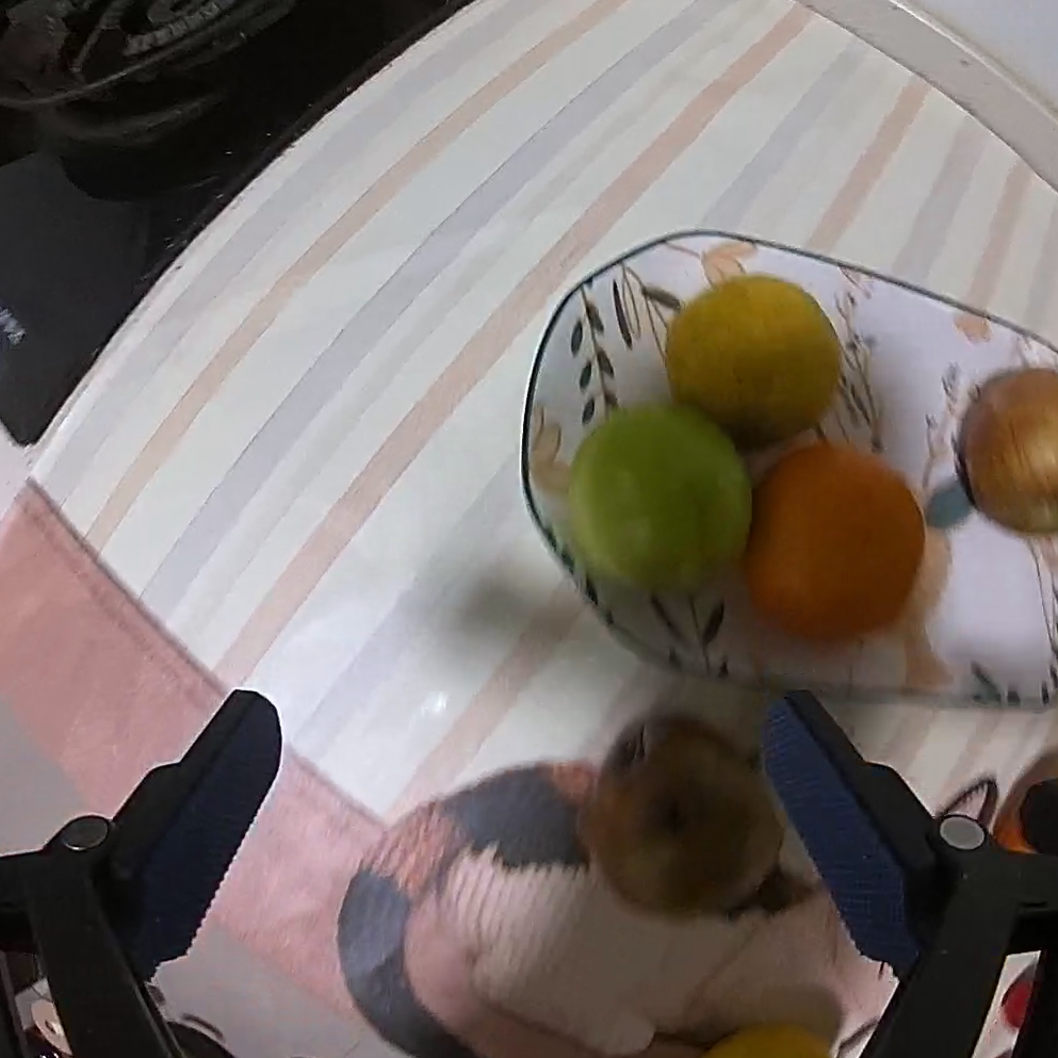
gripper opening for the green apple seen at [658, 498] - 5.4 cm.
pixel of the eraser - Not found.
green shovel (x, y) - Not in view.
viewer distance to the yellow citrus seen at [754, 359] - 18.2 cm.
